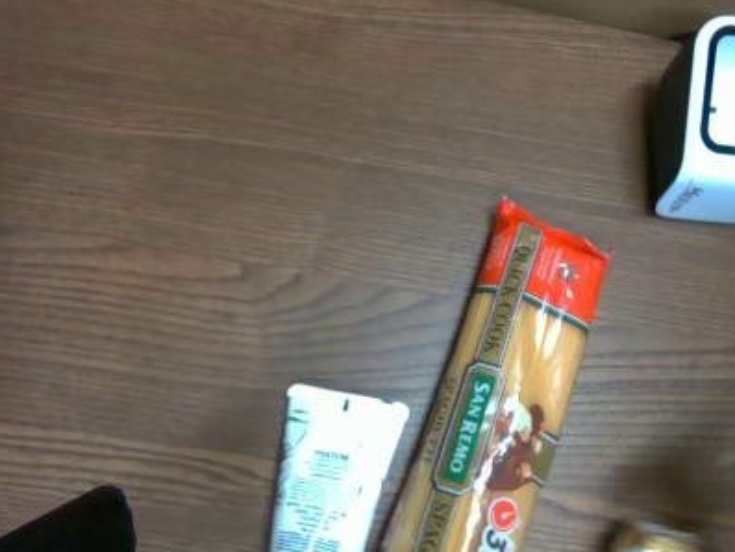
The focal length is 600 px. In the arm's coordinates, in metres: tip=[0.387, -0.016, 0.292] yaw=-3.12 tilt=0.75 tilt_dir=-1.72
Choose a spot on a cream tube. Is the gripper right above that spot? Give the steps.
Cream tube: pixel (345, 426)
Where the gripper would land: (363, 490)
Gap right in the picture ≈ -0.012 m
Gap up in the picture ≈ 0.037 m
Picture right, in the arm's axes = (cos(yaw), sin(yaw)) = (cos(-3.12), sin(-3.12)) = (-1.000, -0.022)
Picture up, in the arm's axes = (-sin(yaw), cos(yaw)) = (0.022, -1.000)
Move = gap right * picture right + gap up * picture up = -0.012 * (-1.000, -0.022) + 0.037 * (0.022, -1.000) = (0.013, -0.037) m
Target = tip + move = (0.387, -0.016) + (0.013, -0.037) = (0.400, -0.053) m
Distance to move = sqrt(0.013^2 + (-0.037)^2) = 0.039 m
Lined up (within 0.02 m)? 0.039 >= 0.02, so no
